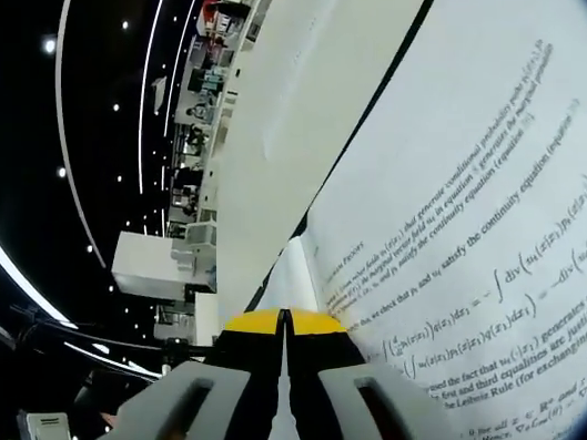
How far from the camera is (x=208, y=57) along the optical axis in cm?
361.6

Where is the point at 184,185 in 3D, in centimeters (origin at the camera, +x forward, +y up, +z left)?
(449.8, 70.6, 226.9)

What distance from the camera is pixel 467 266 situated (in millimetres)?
49

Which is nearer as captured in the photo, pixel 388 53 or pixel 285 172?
pixel 388 53

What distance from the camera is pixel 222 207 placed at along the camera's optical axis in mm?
627

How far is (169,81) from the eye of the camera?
15.168 ft

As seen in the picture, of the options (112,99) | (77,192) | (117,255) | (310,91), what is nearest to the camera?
(310,91)

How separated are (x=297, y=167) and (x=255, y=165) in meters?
0.149

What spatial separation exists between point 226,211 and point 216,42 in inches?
183.25

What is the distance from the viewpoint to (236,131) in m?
0.566

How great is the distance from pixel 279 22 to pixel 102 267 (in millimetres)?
4672

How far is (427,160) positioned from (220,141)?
2.818 meters

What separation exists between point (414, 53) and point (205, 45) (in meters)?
5.047

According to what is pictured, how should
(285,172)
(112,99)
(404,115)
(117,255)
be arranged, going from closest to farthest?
(404,115)
(285,172)
(112,99)
(117,255)

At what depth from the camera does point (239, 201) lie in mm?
399

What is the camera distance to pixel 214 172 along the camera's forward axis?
7.869 ft

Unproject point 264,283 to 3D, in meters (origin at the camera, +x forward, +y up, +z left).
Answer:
(0.220, -0.061, 0.027)

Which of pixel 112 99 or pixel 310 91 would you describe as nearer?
pixel 310 91

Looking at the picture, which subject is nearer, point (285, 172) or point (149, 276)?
point (285, 172)

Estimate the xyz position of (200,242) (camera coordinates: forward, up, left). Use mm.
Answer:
(3162, -329, 1326)

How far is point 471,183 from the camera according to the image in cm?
4.8

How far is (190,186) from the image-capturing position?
452.3 cm

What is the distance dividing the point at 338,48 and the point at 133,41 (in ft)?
15.883
